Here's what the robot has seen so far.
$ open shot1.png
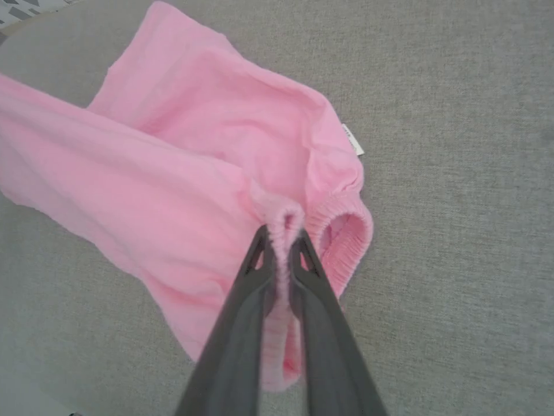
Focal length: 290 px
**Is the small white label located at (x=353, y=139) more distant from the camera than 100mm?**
yes

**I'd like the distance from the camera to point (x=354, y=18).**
Approximately 209mm.

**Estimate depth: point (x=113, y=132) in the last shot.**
Around 161mm.

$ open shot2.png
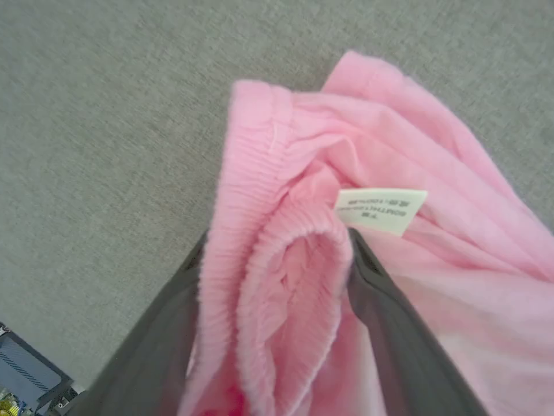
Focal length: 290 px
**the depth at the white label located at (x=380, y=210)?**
About 109mm from the camera.

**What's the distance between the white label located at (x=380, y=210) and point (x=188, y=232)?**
That's roughly 81mm.

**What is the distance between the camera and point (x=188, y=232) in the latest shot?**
Point (x=188, y=232) in the latest shot sits about 127mm away.

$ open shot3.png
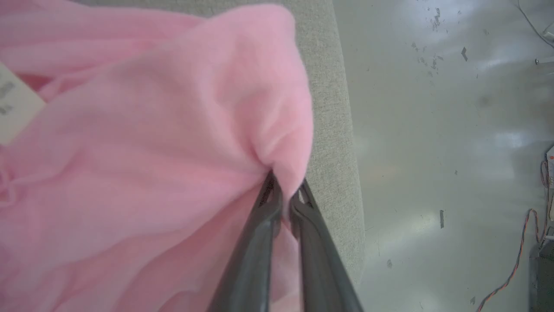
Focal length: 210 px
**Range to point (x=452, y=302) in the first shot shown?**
Somewhere near 150mm.

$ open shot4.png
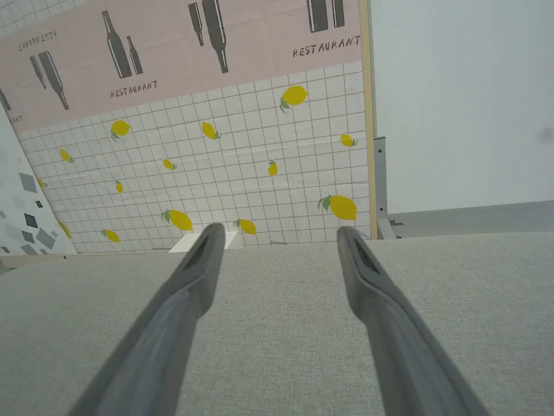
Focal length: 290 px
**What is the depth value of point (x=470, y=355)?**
Looks like 226mm.

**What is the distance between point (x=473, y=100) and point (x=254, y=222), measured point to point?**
Somewhere around 779mm.

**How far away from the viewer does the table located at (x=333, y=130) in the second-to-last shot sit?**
I'd estimate 185mm.

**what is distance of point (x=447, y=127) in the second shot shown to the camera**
I'd estimate 106mm.

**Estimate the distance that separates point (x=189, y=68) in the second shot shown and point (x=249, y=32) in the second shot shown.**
~28mm

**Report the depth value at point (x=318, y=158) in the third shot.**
About 177mm from the camera.

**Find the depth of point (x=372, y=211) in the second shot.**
About 109mm.

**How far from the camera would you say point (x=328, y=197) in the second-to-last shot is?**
181mm, roughly.

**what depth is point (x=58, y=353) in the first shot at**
Depth: 247mm.

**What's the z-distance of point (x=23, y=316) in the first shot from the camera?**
Point (x=23, y=316) in the first shot sits about 271mm away.

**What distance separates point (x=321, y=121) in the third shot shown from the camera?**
About 180mm.

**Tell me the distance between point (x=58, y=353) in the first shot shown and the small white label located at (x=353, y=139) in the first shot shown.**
roughly 306mm

